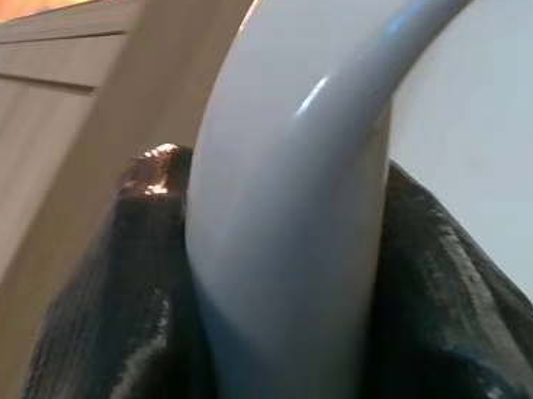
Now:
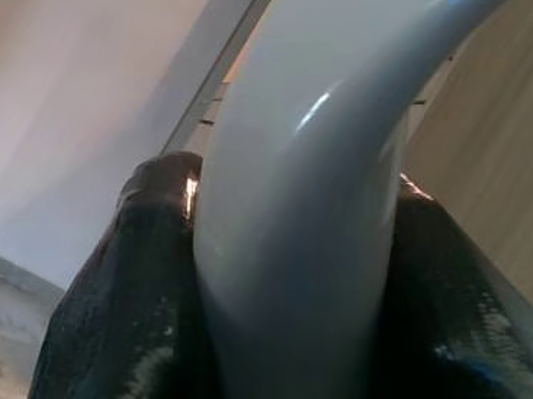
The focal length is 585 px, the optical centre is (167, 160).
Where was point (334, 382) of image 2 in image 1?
on the gripper
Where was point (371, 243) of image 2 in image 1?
on the gripper
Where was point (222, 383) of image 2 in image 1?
on the gripper
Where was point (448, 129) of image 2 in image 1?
[147, 57]
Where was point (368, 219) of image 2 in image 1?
on the gripper
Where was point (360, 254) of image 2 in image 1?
on the gripper
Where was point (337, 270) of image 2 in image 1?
on the gripper
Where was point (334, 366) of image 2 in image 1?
on the gripper
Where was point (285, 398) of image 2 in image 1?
on the gripper
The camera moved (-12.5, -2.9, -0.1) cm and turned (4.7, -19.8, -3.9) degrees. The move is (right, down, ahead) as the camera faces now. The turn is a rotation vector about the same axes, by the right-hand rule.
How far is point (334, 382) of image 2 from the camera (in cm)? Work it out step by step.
In image 1: it moves with the camera, so can't triangulate
Depth by eye: about 6.2 cm
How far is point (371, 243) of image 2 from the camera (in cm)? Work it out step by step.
In image 1: it moves with the camera, so can't triangulate
Depth by eye: about 5.8 cm
